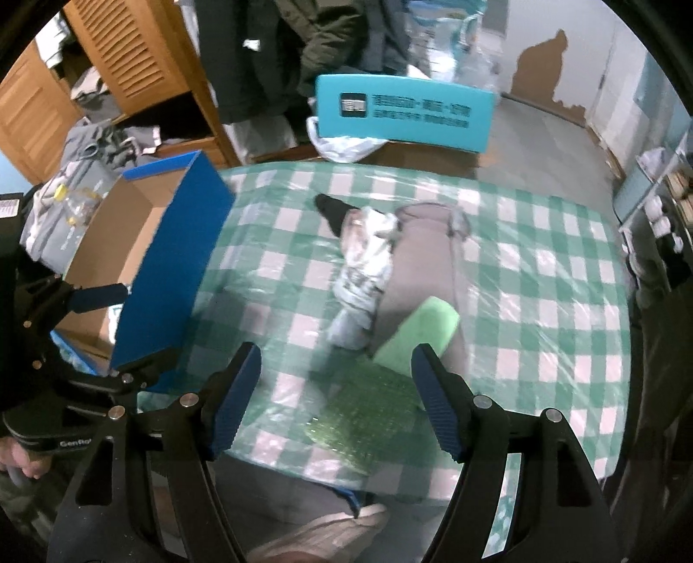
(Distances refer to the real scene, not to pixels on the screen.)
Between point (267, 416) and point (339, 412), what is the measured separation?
0.258ft

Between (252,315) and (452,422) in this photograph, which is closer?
(452,422)

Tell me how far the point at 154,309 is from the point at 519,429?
0.324 metres

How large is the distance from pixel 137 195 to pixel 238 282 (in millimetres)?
317

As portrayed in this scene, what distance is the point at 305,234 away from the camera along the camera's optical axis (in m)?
0.342

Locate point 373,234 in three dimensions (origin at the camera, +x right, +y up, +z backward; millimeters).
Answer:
(35, 43, -246)

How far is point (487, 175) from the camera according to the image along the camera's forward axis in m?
0.809

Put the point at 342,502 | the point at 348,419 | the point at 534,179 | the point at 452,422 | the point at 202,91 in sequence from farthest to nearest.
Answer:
the point at 534,179, the point at 202,91, the point at 342,502, the point at 348,419, the point at 452,422

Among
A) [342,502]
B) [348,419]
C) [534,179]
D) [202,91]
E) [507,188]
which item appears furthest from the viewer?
[534,179]

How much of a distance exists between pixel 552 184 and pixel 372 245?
3.418 feet

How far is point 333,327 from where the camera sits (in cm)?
27.5

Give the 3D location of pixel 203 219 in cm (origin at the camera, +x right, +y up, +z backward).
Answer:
(-17.8, 8.1, -32.3)

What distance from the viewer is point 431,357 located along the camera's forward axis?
98mm

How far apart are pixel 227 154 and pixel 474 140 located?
0.794 meters

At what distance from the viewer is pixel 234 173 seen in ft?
1.333

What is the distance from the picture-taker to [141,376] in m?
0.117

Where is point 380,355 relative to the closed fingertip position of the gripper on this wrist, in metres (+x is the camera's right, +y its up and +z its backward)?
(0.040, -0.033, -0.109)

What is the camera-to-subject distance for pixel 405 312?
0.259 m

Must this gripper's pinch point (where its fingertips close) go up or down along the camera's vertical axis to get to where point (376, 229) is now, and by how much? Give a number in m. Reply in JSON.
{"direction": "up", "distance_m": 0.083}

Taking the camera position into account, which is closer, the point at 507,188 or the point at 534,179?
the point at 507,188

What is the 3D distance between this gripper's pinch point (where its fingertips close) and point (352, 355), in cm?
15.5

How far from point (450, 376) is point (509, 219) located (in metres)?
0.318

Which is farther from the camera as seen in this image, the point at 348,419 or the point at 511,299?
the point at 511,299

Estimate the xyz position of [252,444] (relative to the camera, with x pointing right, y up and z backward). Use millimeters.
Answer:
(-86, -171, -230)

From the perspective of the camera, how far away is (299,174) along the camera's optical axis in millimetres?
374

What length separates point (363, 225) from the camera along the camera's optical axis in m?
0.251

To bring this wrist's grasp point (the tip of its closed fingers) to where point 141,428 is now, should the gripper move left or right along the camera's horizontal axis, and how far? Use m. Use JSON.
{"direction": "left", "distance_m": 0.064}
